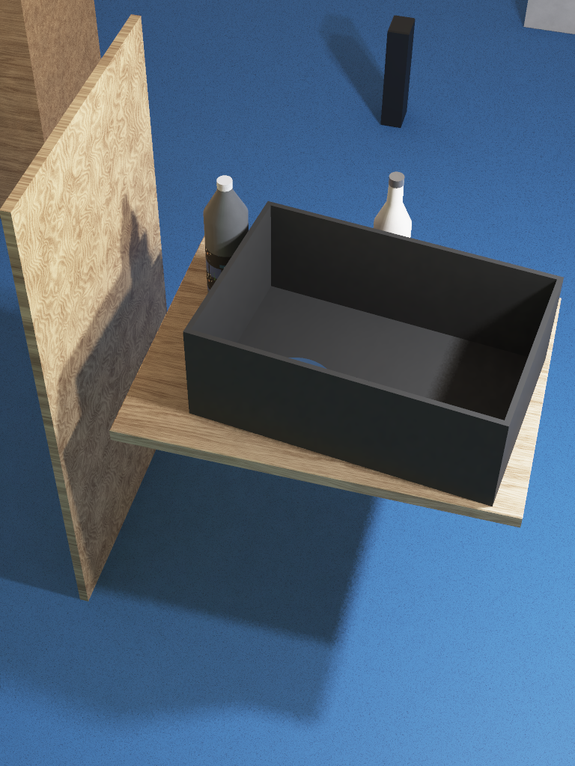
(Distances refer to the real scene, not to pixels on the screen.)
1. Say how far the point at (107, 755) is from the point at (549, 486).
1.24 meters
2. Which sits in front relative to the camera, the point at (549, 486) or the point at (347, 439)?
the point at (347, 439)
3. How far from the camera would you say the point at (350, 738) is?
2.61 meters
